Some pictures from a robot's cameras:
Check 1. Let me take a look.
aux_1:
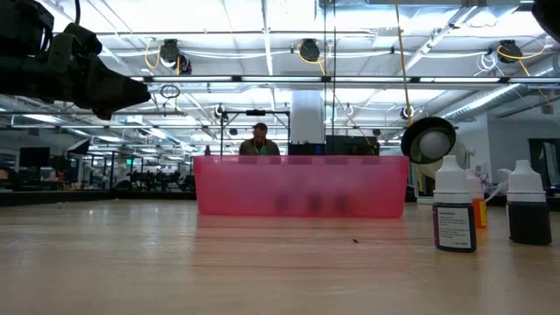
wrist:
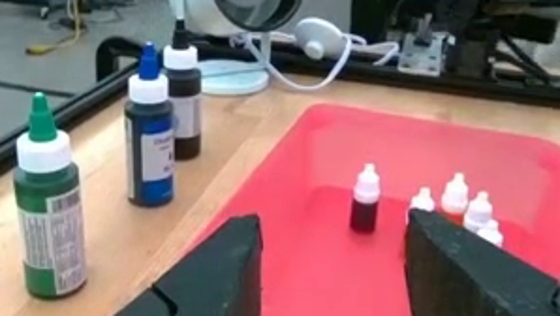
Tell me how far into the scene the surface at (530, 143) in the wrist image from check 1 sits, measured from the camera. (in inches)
16.8 in
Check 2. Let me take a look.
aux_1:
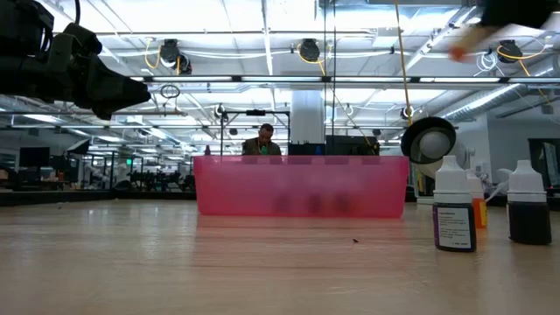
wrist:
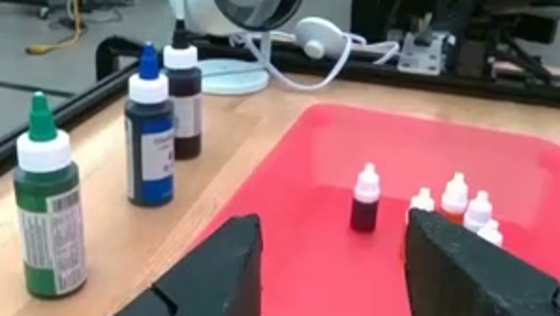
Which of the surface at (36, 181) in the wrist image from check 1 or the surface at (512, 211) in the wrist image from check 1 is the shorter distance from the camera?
the surface at (36, 181) in the wrist image from check 1
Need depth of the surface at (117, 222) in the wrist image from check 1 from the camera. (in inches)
16.9 in
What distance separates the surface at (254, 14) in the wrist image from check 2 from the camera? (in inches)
24.9 in
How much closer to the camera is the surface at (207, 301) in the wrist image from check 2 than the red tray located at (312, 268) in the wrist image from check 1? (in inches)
12.7 in
